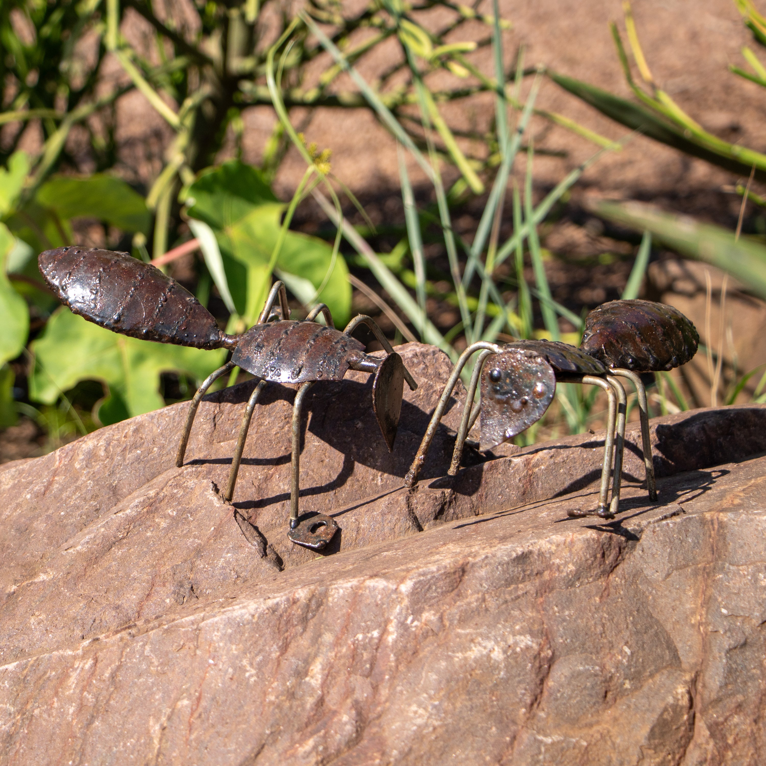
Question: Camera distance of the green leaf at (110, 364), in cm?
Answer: 71.3

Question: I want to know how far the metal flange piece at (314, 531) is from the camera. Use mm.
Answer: 559

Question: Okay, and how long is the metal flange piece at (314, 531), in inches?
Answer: 0.9

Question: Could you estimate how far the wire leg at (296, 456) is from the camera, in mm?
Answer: 550

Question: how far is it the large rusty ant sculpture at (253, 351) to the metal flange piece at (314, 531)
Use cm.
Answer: 9.0

